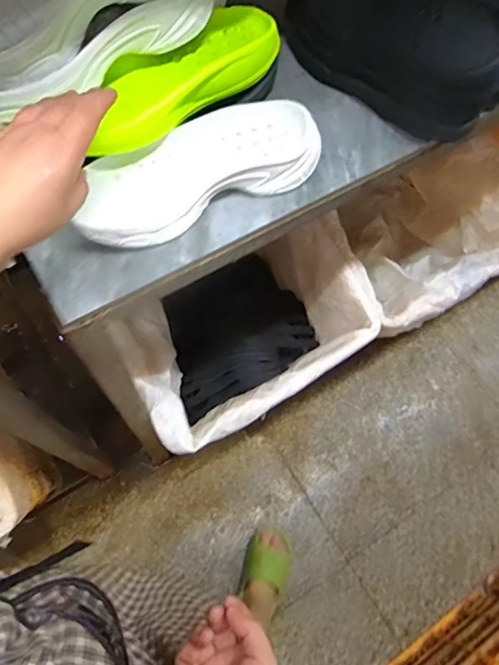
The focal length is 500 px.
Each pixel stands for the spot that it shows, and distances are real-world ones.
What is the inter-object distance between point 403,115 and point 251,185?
19.8 cm

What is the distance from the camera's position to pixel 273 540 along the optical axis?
3.881 ft

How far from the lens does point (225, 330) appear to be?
114.2 centimetres

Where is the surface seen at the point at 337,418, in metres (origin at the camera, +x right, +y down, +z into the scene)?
(0.245, 0.239, 1.381)

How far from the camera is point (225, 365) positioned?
1.109m

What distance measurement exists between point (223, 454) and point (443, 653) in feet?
2.181

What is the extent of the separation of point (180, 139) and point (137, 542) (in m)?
1.042

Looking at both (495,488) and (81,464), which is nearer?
(81,464)

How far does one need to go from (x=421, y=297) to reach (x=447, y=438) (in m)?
0.584

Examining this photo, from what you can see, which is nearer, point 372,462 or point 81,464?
point 81,464

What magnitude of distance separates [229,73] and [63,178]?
243 millimetres

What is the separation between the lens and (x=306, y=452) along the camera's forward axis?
1.350 meters

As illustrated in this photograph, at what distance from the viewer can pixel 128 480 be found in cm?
129.8

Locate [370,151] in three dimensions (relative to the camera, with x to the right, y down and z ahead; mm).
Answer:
(132, -197, 541)

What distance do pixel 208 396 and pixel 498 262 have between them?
670 mm

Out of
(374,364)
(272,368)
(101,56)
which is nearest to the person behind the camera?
(101,56)

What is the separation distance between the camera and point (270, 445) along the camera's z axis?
1346 mm

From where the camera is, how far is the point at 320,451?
53.13 inches

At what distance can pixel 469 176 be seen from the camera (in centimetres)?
118.4

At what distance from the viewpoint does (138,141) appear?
1.538 ft

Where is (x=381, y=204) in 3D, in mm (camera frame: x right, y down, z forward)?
(359, -348, 1355)

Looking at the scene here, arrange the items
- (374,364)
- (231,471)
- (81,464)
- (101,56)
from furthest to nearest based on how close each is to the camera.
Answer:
(374,364)
(231,471)
(81,464)
(101,56)

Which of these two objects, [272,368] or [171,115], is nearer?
[171,115]
